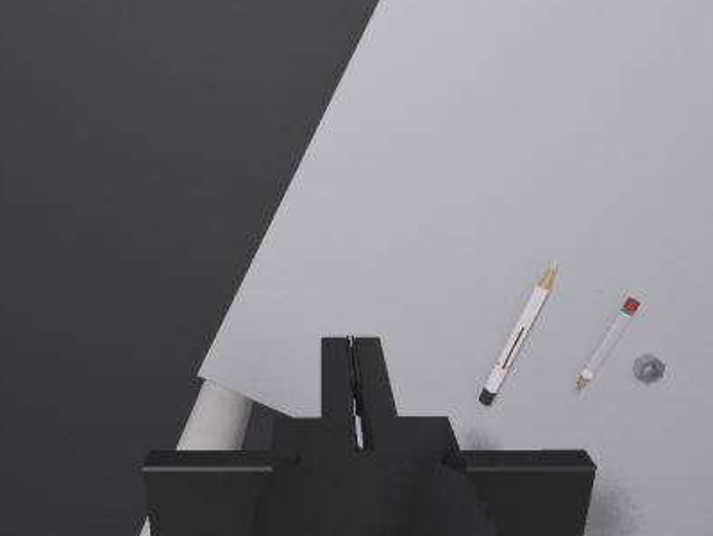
- dist the nut at (645, 363) to the pencil at (517, 338) (meters): 0.11
- direct distance the point at (4, 133)–the point at (22, 179) (meters): 0.12
- the nut at (645, 363) distance to camera (meters): 0.46
- the point at (245, 175) depth from viewpoint (meters): 1.27
- the point at (445, 343) distance from the point at (245, 175) (meters): 0.93
